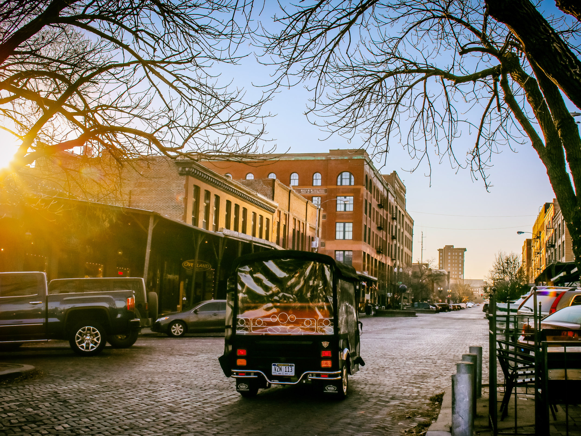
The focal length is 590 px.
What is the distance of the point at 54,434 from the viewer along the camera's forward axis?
257 inches

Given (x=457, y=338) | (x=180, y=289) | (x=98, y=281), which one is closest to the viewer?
(x=98, y=281)

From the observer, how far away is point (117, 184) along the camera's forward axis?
14483 mm

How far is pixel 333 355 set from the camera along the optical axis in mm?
8663

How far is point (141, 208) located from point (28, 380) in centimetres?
2591

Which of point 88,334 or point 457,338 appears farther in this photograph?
point 457,338

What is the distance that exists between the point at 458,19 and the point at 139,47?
5.06m

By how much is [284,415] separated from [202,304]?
1512 centimetres

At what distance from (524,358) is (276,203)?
4267cm

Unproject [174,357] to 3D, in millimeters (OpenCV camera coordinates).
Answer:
(-2827, 3402, 14336)

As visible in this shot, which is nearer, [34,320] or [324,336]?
[324,336]

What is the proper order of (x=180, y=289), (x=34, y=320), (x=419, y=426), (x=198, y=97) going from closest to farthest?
(x=419, y=426) → (x=198, y=97) → (x=34, y=320) → (x=180, y=289)

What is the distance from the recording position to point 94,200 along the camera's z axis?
2452cm

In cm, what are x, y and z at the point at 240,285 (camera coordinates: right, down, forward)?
(-80, 108, 938)

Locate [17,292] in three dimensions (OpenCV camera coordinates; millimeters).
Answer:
(-6549, 1799, 14271)

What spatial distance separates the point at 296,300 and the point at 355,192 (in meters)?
65.4

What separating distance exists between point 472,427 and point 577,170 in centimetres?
421

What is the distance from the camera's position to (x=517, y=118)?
934cm

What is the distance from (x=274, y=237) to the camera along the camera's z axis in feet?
160

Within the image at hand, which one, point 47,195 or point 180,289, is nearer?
point 47,195

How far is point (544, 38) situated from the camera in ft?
18.2

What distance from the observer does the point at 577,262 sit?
8.18m

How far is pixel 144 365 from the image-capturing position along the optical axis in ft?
42.0
